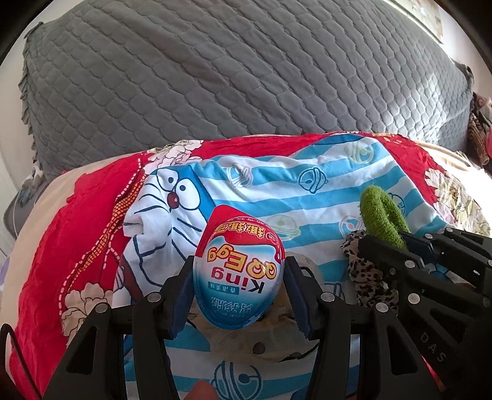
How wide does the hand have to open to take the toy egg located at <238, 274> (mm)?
Close to 49 mm.
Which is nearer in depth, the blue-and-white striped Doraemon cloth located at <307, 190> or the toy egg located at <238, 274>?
The toy egg, it seems.
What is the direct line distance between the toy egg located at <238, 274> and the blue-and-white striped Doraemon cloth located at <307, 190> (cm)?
Just about 15.9 cm.
